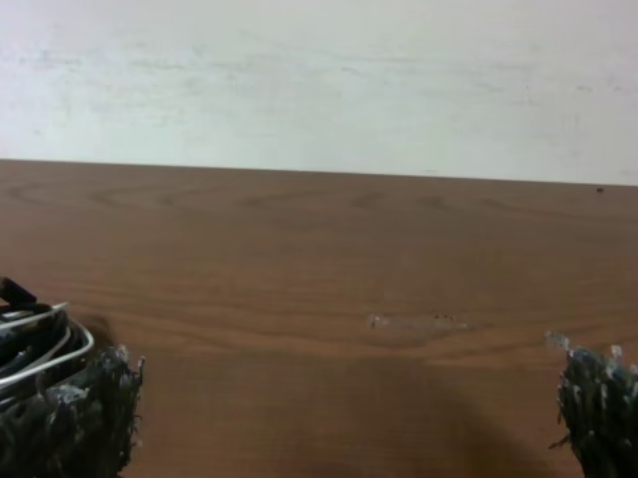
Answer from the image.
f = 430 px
At what distance from the camera does the spot at (149, 85) appear in centimeters?
Answer: 58.1
Is it more than 24 centimetres from the camera to the spot at (632, 32)?
Answer: yep
i need the depth for the spot at (120, 417)
Give it in centimeters.
Answer: 9.3
What's the distance between the spot at (149, 85) and the spot at (568, 153) in centimeters?
Answer: 57.3
Distance from camera to the spot at (568, 153): does it exceed 130 centimetres?
Answer: nope
What's the camera depth reading for the spot at (410, 312) in centimeters?
Answer: 36.4
